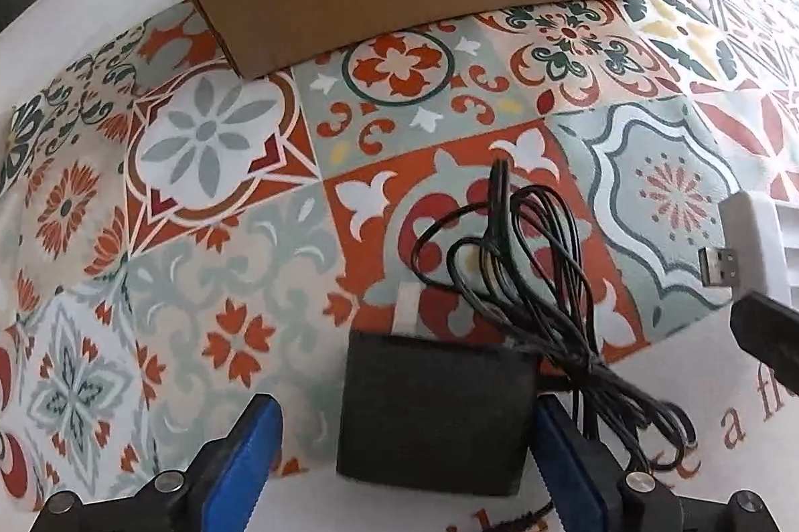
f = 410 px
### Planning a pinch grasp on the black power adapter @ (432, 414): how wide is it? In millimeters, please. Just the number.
50

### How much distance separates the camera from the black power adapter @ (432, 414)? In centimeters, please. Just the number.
10.2

